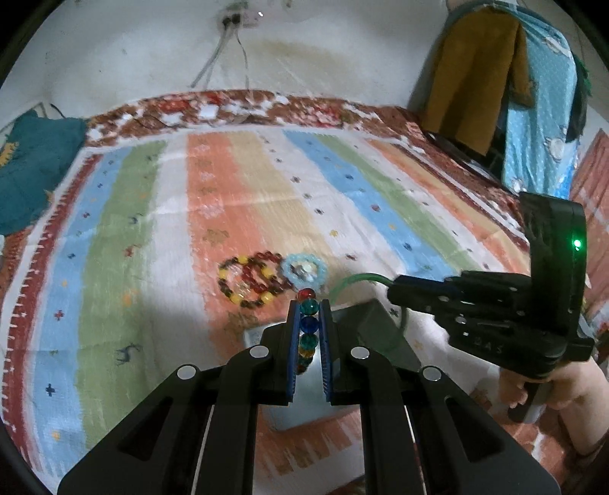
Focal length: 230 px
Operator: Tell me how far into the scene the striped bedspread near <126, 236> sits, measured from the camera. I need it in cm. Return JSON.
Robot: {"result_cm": 29.1}
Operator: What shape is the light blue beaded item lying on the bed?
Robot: It is round, like a ring.
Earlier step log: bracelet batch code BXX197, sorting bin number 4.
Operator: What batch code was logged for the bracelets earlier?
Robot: The batch code was BXX197.
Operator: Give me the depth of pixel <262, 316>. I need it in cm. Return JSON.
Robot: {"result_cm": 26.2}
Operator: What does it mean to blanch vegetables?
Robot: Boil briefly, then cool in ice water
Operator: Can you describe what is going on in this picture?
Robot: A gripper is holding a string of colourful beads above a striped bedspread, where more beaded bracelets lie near a grey tray-like object, while a person's hand holds a second black gripper on the right.
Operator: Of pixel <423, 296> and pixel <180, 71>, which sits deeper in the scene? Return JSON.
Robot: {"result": "pixel <180, 71>"}
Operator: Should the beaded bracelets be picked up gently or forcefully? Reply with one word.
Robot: Gently
